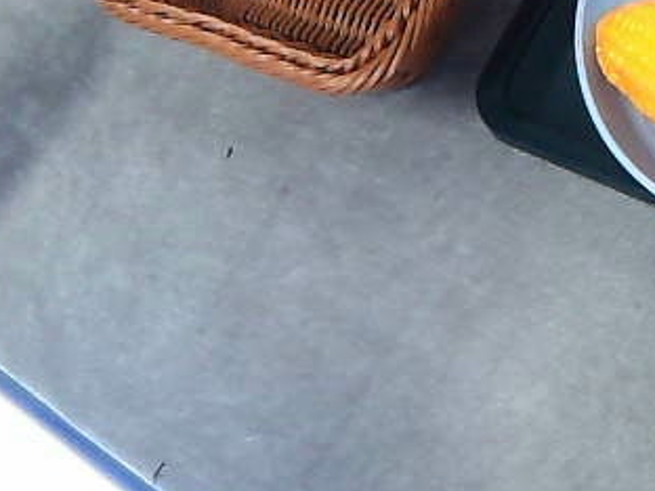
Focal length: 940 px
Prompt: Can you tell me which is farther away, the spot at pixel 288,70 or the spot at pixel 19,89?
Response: The spot at pixel 19,89

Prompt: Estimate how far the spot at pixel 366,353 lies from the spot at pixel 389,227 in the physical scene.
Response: About 2.2 inches

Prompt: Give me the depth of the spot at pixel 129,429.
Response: About 17.6 inches

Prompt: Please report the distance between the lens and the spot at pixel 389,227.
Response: About 16.3 inches

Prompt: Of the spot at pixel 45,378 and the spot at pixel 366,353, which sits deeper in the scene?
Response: The spot at pixel 45,378

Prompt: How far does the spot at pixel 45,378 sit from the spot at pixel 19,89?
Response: About 7.2 inches

